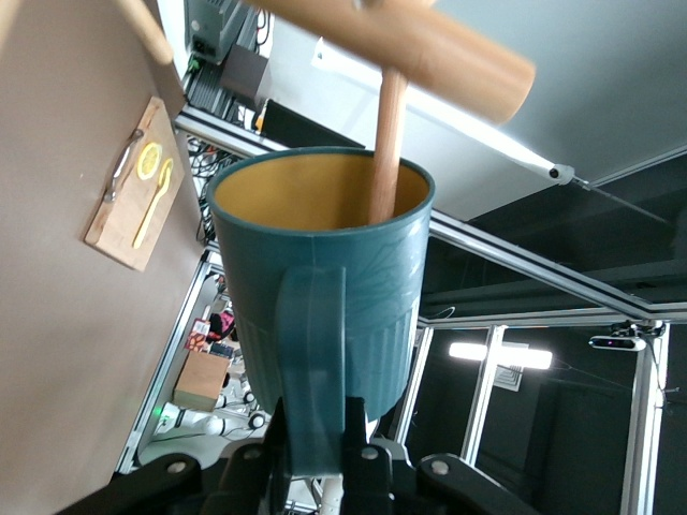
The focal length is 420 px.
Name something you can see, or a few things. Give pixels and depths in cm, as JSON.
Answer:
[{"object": "thin peg", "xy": [389, 146], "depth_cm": 14.5}, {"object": "cup", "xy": [322, 291], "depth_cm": 10.4}]

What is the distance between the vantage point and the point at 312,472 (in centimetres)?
12.6

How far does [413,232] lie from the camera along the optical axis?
115 millimetres

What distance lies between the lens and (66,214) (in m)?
0.484

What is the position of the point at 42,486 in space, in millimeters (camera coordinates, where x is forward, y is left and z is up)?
(796, 586, -432)

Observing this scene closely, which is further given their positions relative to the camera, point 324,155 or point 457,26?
point 324,155

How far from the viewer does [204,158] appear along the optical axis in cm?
108.2

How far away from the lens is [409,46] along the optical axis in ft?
0.447

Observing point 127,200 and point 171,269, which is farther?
point 171,269

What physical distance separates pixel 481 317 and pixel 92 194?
1394 mm

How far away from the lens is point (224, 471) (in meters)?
0.109

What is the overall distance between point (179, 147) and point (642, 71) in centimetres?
253.9

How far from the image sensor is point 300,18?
13.7 cm

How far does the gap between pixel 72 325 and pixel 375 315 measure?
2.225ft

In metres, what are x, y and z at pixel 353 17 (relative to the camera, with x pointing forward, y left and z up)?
(0.135, -0.002, 0.080)

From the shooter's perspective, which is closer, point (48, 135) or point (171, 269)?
point (48, 135)

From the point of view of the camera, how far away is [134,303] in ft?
3.228

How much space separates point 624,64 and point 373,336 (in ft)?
9.264
